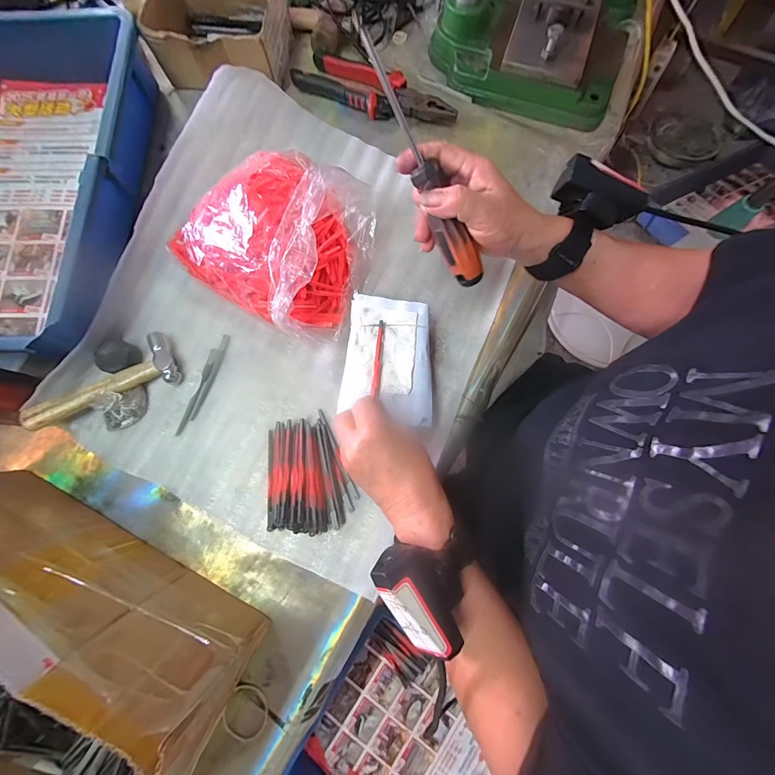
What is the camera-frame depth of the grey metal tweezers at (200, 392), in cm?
38.3
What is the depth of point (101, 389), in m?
0.355
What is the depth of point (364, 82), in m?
0.438
